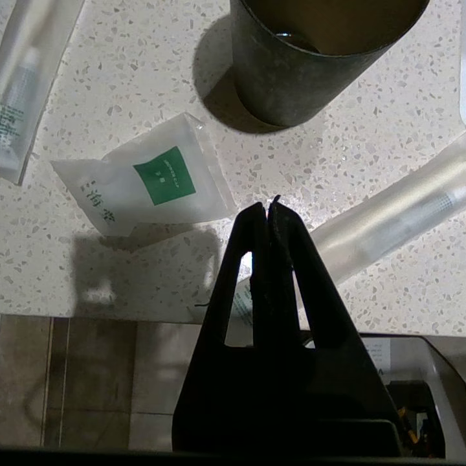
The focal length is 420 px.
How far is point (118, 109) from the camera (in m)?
0.26
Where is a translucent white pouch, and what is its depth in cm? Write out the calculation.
Pixel: (155, 183)
Edge pixels: (83, 210), (216, 160)
Apparent size = √((216 − 83)² + (210 − 160)²) = 142 px
Real size ≈ 8.2 cm
Distance = focal length × real size ÷ apparent size = 420 × 8.2 ÷ 142 = 24.3 cm
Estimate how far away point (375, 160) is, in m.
0.26
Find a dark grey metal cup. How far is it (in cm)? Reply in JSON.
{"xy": [285, 73], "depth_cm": 16.9}
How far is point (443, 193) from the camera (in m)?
0.25
